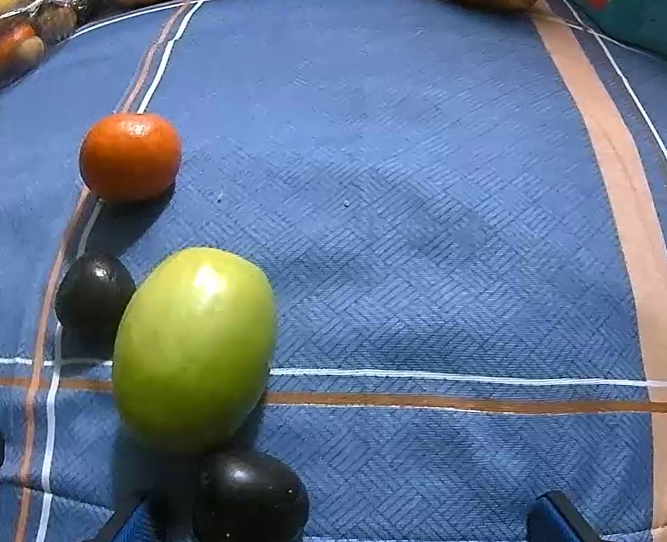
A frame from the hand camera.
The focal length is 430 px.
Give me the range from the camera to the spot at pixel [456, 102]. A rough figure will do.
0.16 metres
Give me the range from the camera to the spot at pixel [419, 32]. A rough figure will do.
0.19 metres
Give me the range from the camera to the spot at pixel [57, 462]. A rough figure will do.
0.10 metres
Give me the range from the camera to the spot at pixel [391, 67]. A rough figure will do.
0.18 metres
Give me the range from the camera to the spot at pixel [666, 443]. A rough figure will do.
0.10 metres
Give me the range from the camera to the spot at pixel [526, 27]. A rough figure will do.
0.20 metres
